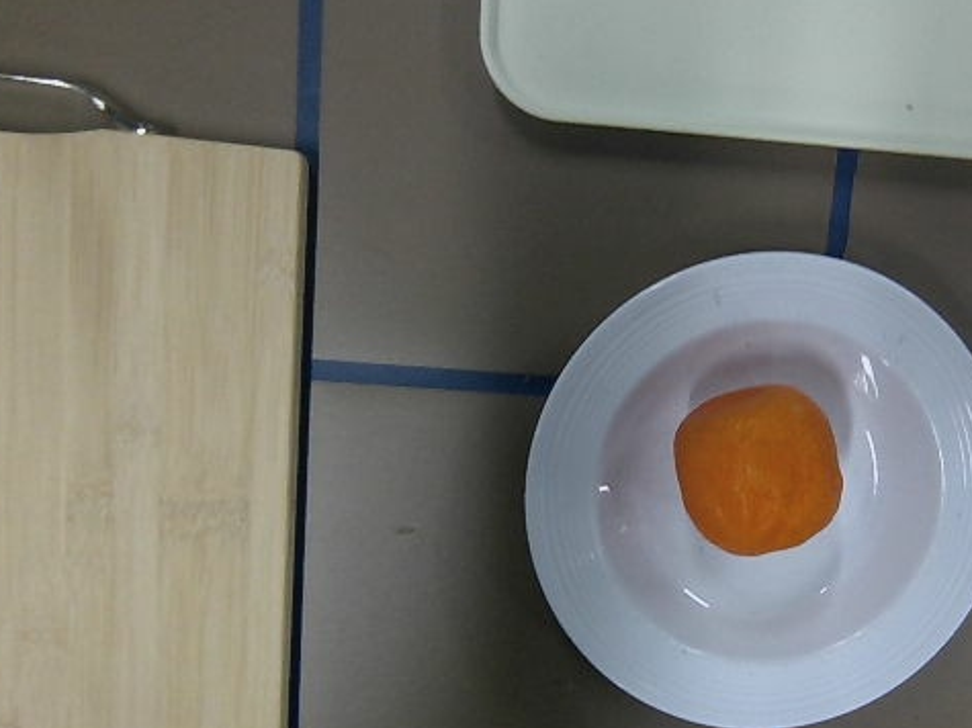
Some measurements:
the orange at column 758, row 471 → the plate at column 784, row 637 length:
4 in.
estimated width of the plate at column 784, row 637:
9 in.
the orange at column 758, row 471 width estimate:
3 in.
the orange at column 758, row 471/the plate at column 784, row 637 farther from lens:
The plate.
